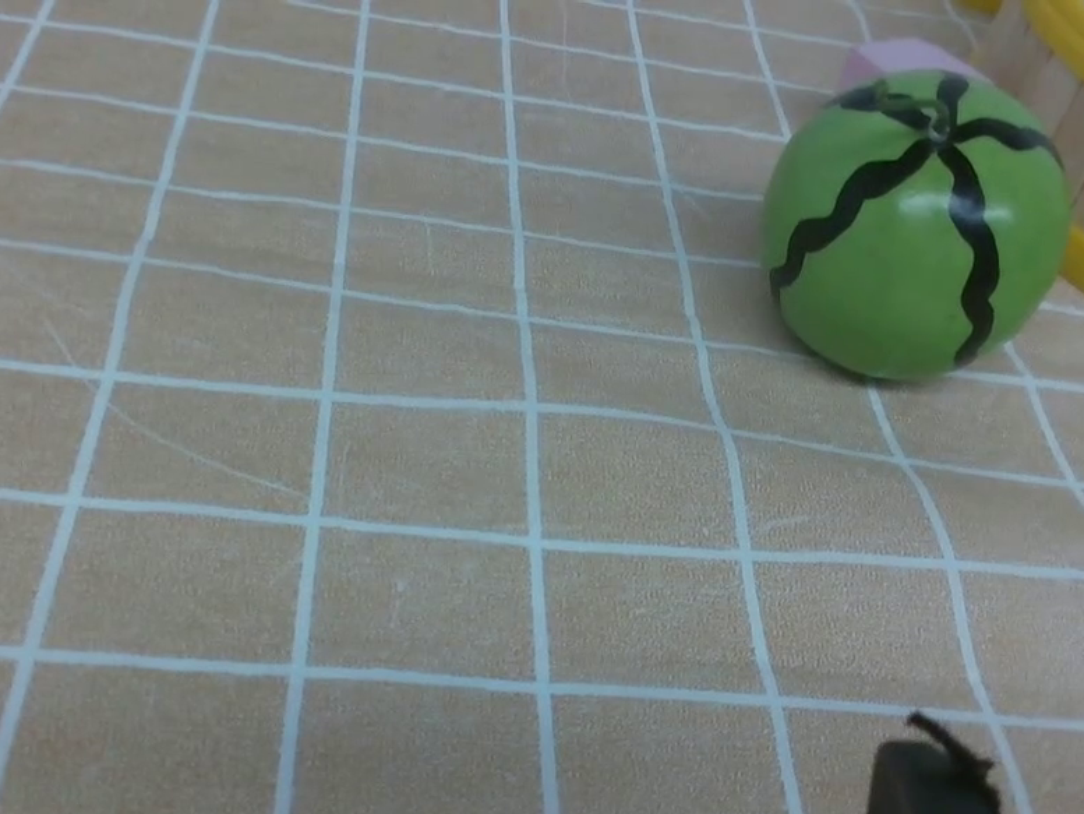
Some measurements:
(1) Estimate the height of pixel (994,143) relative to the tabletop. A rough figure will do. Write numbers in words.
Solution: Seven centimetres.
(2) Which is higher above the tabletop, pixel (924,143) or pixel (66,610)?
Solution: Pixel (924,143).
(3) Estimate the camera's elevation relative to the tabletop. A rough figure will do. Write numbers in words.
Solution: Twenty centimetres.
